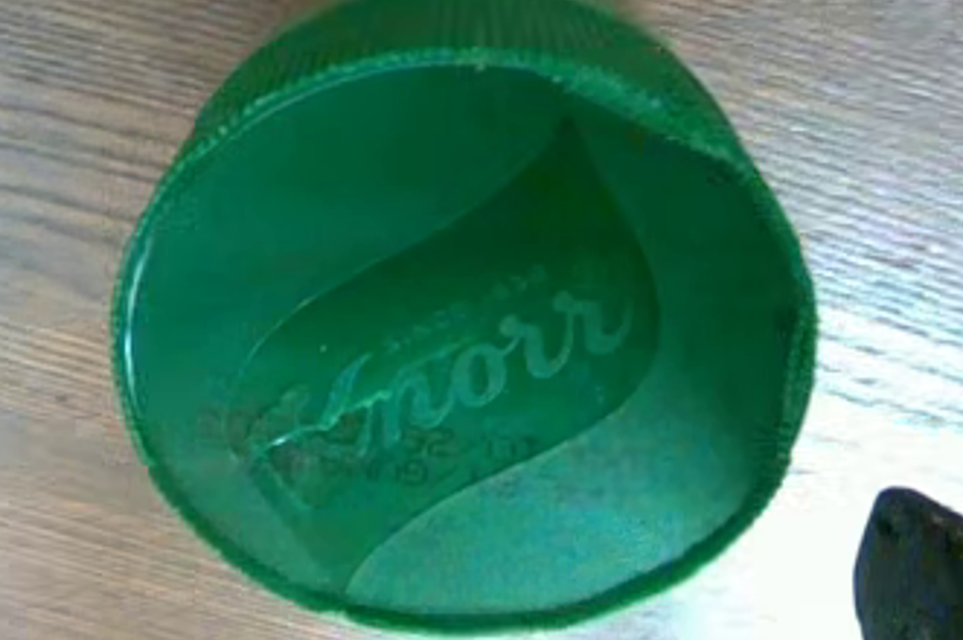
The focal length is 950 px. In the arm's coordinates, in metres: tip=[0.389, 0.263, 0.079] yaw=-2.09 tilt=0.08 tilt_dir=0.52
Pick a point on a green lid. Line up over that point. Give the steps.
Green lid: at (464, 330)
Going straight down, the gripper lands at: (370, 541)
Offset right in the image ≈ 0.009 m
Offset up in the image ≈ 0.023 m
Image right, in the arm's axes = (cos(yaw), sin(yaw)) = (cos(-2.09), sin(-2.09)) = (-0.496, -0.868)
Image up, in the arm's axes = (-sin(yaw), cos(yaw)) = (0.868, -0.496)
Move = offset right × image right + offset up × image up = 0.009 × (-0.496, -0.868) + 0.023 × (0.868, -0.496) = (0.015, -0.019) m
Target = tip + move = (0.389, 0.263) + (0.015, -0.019) = (0.404, 0.244) m
Length of the move = √(0.015² + (-0.019)²) = 0.024 m
Already lined up (within 0.02 m)? 0.024 ≥ 0.02, so no
